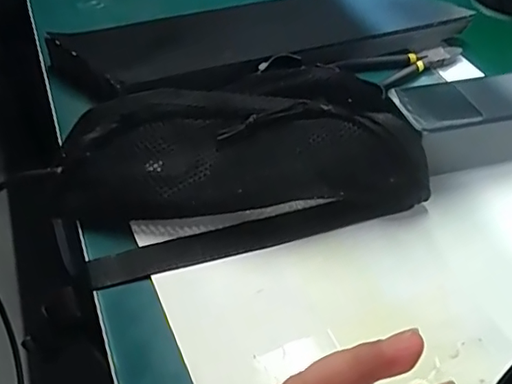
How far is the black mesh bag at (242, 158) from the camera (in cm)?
37.4
